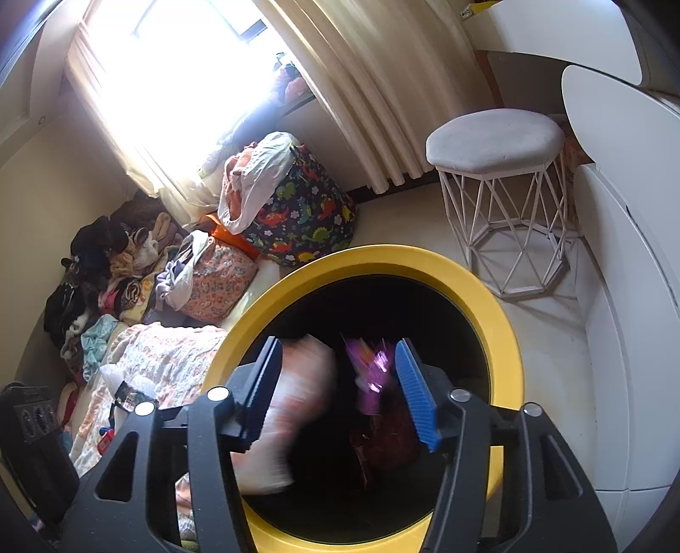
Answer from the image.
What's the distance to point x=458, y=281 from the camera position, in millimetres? about 170 millimetres
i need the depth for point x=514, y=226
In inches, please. about 30.2 inches
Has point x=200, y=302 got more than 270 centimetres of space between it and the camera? no
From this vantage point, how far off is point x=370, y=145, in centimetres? about 101.0 centimetres
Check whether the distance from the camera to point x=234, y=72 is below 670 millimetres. no
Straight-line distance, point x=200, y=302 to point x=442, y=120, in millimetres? about 1502 millimetres
